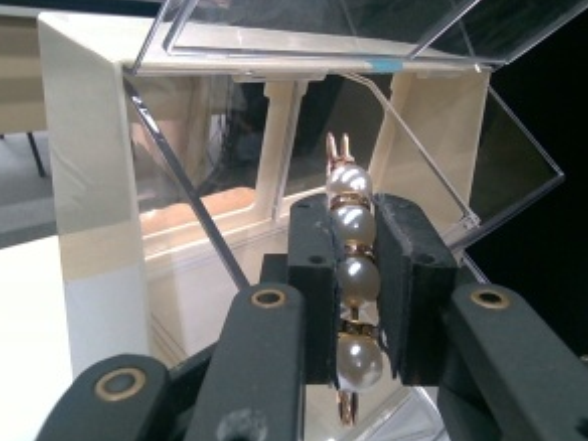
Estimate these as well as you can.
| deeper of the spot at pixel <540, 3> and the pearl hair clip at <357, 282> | The spot at pixel <540, 3>. |
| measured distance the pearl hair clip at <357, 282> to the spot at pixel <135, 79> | 93 mm. |
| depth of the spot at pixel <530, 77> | 796 mm. |
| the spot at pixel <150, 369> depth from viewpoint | 62 mm. |
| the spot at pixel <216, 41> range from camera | 130 mm. |
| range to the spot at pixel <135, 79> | 135 mm. |
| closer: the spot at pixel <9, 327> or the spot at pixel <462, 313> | The spot at pixel <462, 313>. |
